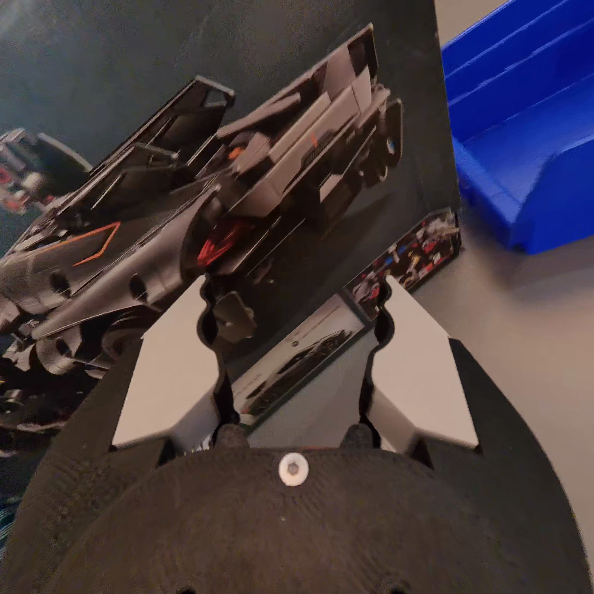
In this image, which is closer: the spot at (227,230) or the spot at (219,393)?
The spot at (219,393).
Which one is closer up, the spot at (145,157) or the spot at (154,329)?
The spot at (154,329).
Tell me which of the spot at (116,95) and the spot at (460,105) sits nearer to the lens.
The spot at (116,95).
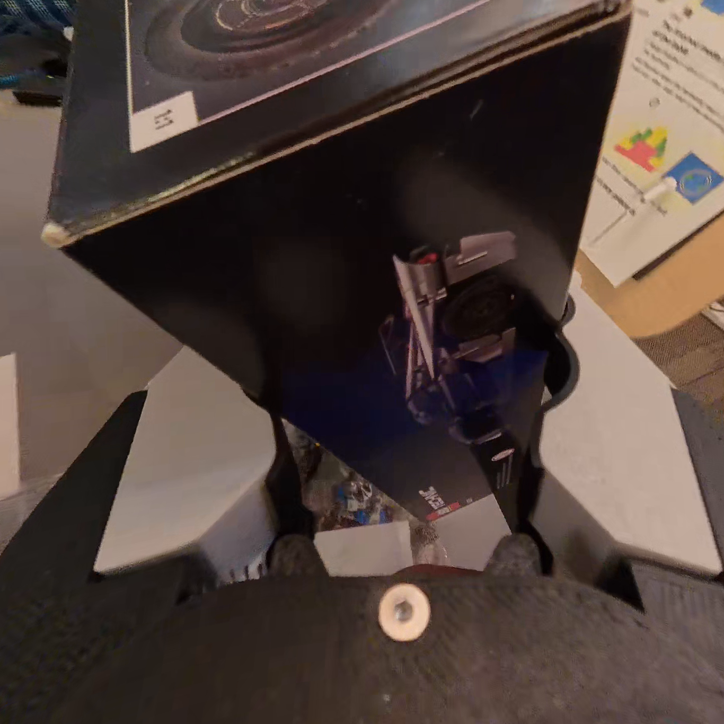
In this image, which is closer: the spot at (703,379) or the spot at (590,224)?
The spot at (590,224).
Which one is closer up, the spot at (696,220) or the spot at (493,638)?
The spot at (493,638).
